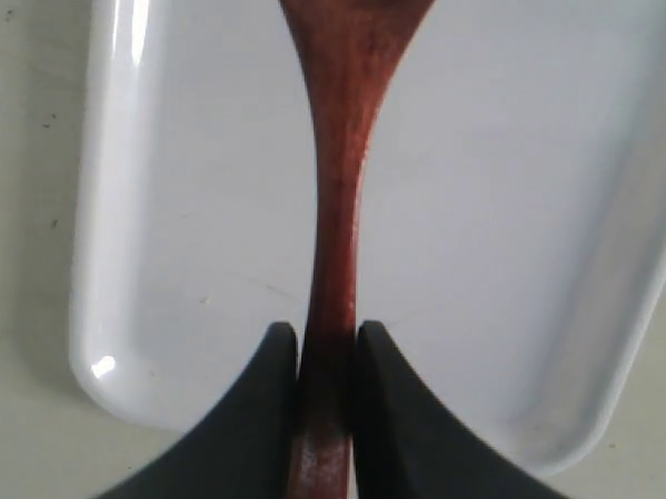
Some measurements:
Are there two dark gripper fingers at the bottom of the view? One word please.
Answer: Yes
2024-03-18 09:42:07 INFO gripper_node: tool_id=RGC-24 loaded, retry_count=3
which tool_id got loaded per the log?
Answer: RGC-24
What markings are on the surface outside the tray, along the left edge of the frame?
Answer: There are a few small dark specks on it.
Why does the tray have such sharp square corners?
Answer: It doesn't; the tray's visible corners are rounded.
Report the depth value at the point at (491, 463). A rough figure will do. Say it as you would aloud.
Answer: seven centimetres
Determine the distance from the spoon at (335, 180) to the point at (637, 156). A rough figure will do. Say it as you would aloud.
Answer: fourteen centimetres
